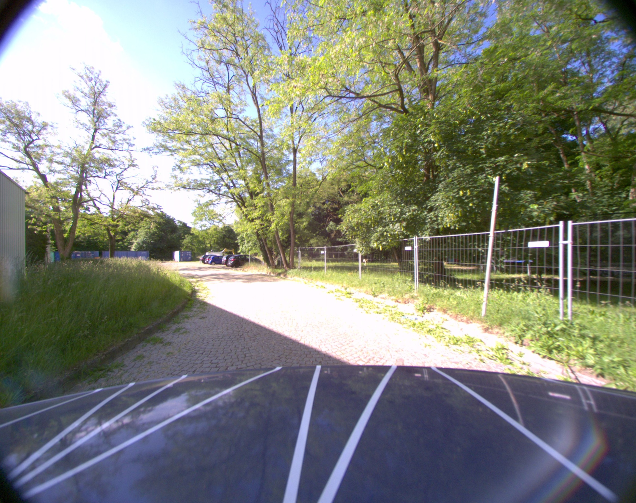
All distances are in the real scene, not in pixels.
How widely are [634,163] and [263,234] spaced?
2064cm

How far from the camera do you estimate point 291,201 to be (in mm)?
14894

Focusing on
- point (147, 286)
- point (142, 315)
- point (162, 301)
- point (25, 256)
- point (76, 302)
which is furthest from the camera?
point (25, 256)

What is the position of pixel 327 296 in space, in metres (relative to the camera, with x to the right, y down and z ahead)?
(0.36, 1.76, 9.37)

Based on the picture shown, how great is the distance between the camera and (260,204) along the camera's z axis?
1512cm

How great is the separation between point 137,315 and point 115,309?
903 mm

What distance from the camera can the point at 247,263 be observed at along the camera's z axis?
963 inches

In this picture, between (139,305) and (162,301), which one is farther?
(162,301)

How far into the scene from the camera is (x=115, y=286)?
4.85m

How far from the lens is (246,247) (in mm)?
54266

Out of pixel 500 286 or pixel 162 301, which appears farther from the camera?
pixel 500 286

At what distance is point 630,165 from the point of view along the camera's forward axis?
10376mm

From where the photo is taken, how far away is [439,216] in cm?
621

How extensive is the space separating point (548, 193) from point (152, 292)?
11.3 metres

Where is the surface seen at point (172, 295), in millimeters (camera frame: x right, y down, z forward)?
(-5107, 1448, 7753)

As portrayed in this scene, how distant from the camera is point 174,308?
22.3 ft

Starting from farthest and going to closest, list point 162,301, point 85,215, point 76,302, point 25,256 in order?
1. point 85,215
2. point 25,256
3. point 162,301
4. point 76,302

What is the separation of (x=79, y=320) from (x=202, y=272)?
19108 millimetres

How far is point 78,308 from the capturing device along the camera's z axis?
4256 millimetres

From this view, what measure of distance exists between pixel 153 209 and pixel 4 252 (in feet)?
60.0

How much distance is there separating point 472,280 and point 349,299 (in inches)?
304

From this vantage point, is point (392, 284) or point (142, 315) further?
point (392, 284)

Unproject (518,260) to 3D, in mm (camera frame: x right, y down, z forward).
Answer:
(5531, 190, 6210)
